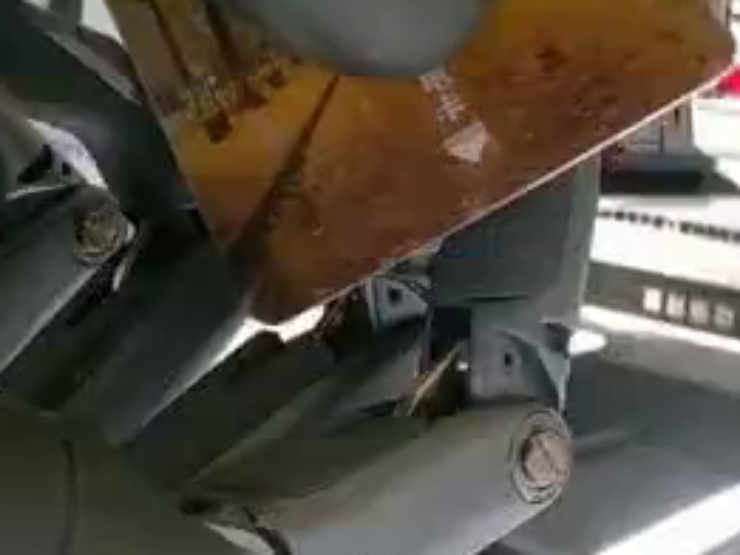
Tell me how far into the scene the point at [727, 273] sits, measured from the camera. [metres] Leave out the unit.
7.975

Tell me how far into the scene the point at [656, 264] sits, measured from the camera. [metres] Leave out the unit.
8.273

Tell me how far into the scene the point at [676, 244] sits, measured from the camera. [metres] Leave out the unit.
8.170

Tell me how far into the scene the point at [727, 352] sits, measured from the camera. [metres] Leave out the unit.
8.040

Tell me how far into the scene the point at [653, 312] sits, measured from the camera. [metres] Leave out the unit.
8.313

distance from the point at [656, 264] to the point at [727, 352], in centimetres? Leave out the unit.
75.3

